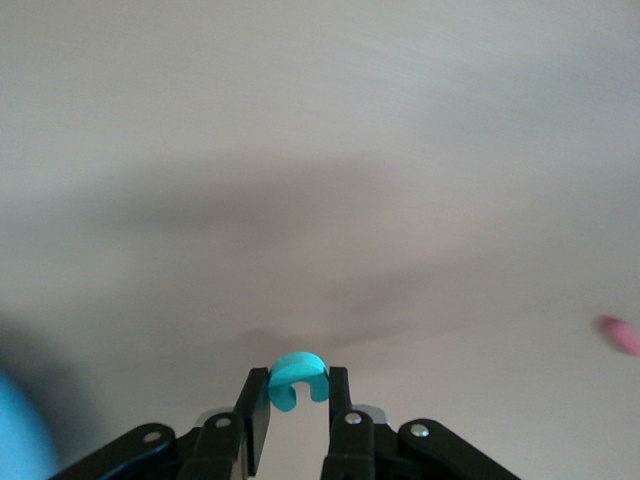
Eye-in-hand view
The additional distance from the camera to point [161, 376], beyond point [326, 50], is 3.7 cm.
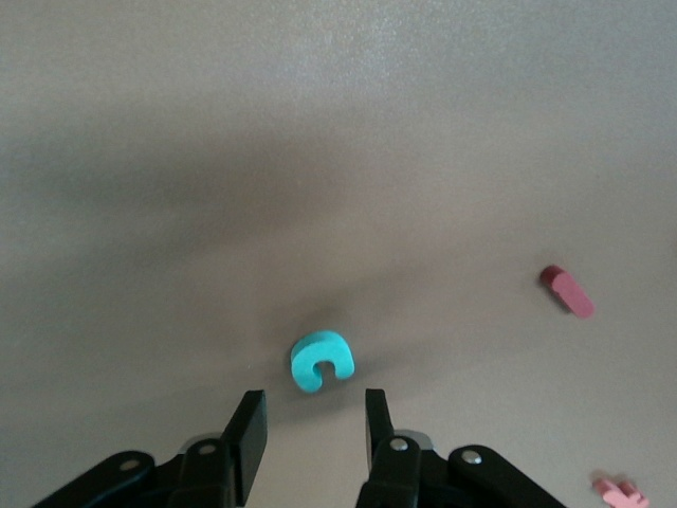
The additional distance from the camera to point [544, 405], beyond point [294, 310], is 4.0 cm.
